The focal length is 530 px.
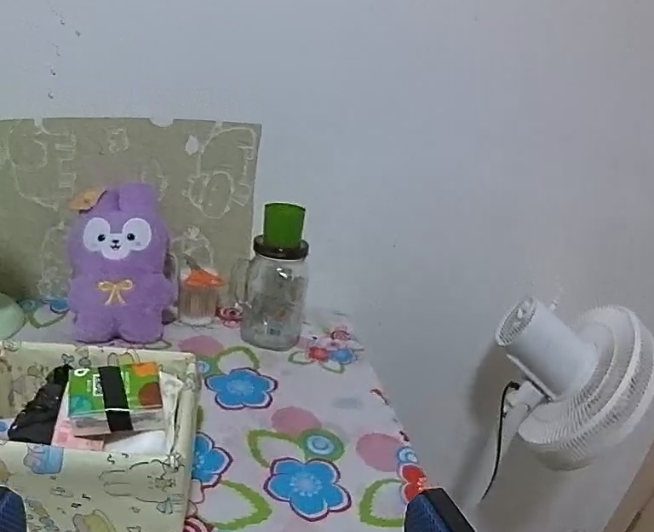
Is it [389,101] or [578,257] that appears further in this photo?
[578,257]

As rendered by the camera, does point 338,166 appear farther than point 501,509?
No

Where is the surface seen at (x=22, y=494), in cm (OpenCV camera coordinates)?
(-21.2, 15.8, 29.8)

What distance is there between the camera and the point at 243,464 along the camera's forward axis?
0.46 metres

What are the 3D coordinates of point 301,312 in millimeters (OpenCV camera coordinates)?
(-34, 62, 696)

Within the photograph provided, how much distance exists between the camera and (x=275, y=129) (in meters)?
0.74

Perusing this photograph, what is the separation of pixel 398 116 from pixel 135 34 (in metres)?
0.39

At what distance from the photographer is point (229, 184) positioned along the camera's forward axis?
749mm

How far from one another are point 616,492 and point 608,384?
78.9cm

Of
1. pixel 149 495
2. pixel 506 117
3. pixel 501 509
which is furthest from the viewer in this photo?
pixel 501 509

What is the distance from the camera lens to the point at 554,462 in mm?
733

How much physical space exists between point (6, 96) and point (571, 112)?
0.90 metres

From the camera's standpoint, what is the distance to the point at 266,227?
0.66 meters

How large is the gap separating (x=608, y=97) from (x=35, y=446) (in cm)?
99.9

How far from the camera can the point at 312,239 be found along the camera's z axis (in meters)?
0.80

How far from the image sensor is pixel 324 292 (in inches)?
32.81

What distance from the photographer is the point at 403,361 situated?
2.979 feet

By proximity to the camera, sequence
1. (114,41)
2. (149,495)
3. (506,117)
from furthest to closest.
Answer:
(506,117) > (114,41) > (149,495)

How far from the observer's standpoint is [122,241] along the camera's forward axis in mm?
647

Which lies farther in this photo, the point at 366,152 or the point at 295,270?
the point at 366,152

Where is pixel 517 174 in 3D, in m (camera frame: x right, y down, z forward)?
(0.325, -0.161, 0.841)

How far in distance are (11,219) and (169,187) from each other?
0.25m

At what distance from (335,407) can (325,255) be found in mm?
291
